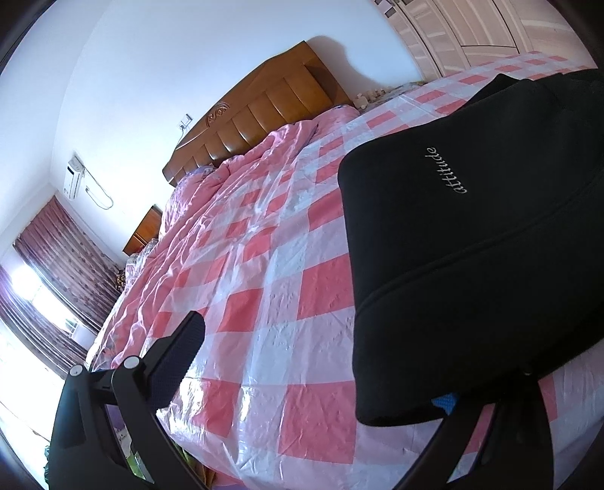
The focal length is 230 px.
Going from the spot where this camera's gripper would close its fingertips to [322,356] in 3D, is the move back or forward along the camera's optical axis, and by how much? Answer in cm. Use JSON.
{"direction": "forward", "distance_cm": 2.2}

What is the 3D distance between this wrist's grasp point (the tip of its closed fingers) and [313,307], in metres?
0.06

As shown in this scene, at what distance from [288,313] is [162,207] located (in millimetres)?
2787

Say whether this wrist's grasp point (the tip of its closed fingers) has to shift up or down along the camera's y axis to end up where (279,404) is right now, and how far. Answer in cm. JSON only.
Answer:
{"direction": "down", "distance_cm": 8.0}

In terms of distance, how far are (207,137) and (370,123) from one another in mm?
1733

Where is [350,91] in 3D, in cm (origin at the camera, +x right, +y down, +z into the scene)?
(36.7, -117.9, 142.8)

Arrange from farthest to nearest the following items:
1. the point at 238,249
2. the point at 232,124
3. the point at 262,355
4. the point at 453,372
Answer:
the point at 232,124 > the point at 238,249 > the point at 262,355 > the point at 453,372

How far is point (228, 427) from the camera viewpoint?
147 millimetres

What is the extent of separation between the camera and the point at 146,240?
9.119 feet

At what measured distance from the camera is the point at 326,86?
4.435 ft

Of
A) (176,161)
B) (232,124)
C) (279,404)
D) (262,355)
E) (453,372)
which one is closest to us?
(453,372)

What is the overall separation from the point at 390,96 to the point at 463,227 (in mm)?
1639

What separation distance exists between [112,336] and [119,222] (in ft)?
10.00

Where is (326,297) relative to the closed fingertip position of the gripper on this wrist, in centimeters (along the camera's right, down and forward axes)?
(2.1, 0.6, 5.8)

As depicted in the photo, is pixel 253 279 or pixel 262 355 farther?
pixel 253 279

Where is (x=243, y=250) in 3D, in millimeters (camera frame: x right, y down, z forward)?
(-88, 4, 349)

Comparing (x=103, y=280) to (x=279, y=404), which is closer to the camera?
(x=279, y=404)

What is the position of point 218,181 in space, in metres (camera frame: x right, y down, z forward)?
(-0.505, -0.410, 1.327)

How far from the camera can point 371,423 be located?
0.06 metres

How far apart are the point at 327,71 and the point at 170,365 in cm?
177.8

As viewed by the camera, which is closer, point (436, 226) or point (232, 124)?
point (436, 226)

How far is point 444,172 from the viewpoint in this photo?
0.409 ft

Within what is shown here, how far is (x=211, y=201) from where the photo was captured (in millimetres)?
1162

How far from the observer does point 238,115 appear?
1.53 metres

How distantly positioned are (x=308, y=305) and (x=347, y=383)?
0.08 meters

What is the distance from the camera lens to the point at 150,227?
2605 millimetres

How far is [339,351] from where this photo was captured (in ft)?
0.48
